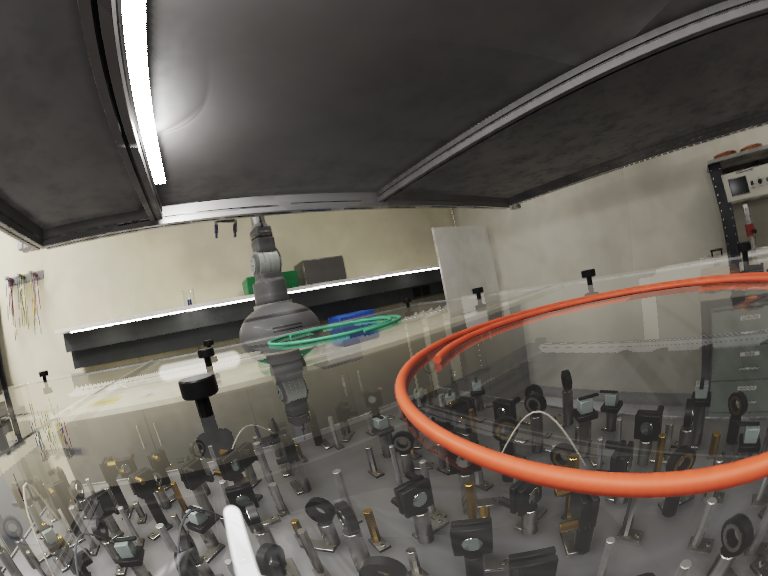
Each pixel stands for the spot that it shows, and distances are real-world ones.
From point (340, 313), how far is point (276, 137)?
1.739 m

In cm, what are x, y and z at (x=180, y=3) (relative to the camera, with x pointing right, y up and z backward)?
(-24.0, 33.6, -20.9)

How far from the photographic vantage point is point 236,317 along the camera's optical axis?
71.67 inches

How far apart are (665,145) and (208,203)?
5.646 feet

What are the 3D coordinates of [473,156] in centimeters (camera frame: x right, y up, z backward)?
(29.2, 43.0, -94.8)

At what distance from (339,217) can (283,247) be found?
533 mm

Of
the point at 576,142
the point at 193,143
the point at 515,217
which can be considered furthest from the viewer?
the point at 515,217

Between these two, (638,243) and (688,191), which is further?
(638,243)

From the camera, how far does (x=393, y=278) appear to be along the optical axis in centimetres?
244.9

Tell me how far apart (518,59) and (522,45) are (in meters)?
0.044

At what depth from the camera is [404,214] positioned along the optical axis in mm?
2832

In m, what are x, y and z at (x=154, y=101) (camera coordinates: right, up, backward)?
(-0.377, 0.306, -0.361)

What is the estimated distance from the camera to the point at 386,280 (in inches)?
95.06

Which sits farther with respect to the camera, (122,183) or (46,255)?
(46,255)

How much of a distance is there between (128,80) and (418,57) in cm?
46.5

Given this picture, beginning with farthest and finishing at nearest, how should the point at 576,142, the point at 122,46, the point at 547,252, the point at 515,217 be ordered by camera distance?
the point at 515,217 > the point at 547,252 > the point at 576,142 > the point at 122,46

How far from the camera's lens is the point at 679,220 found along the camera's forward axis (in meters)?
1.370

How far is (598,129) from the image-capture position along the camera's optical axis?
77.0cm

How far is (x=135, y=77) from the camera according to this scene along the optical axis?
28.5cm

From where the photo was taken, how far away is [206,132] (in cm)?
51.0

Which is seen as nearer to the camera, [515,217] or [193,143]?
[193,143]

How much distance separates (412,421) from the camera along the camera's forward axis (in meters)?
0.119

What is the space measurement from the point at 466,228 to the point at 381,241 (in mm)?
740
